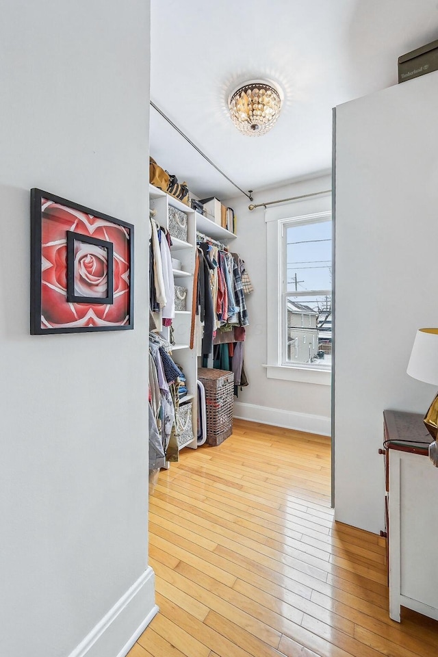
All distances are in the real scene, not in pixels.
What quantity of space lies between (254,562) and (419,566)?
699 millimetres

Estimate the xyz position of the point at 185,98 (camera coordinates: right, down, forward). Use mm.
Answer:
(-216, -1470, 1884)

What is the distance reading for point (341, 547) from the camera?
5.06ft

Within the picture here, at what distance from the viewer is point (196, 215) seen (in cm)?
265

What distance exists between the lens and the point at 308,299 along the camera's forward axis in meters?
3.11

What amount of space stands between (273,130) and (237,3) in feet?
3.10

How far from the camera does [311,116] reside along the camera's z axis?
2068 millimetres

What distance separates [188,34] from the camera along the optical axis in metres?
1.46

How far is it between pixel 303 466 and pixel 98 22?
2708 mm

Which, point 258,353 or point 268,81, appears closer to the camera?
point 268,81

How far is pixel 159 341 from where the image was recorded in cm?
212

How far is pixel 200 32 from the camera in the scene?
4.76ft

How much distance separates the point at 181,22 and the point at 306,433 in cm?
317

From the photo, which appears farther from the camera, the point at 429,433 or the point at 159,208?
the point at 159,208

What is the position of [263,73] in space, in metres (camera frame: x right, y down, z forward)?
(0.26, -1.47, 1.71)

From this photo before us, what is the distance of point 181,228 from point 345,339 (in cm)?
156

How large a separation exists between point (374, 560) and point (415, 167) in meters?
2.00

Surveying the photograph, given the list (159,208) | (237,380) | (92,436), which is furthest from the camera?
(237,380)

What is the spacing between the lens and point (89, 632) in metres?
0.92

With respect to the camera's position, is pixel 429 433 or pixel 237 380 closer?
pixel 429 433

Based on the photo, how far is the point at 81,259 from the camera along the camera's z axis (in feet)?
2.81

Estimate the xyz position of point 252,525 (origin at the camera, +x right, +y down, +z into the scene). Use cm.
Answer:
(19, 112, 169)

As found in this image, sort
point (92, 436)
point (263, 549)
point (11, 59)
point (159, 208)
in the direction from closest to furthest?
point (11, 59) < point (92, 436) < point (263, 549) < point (159, 208)
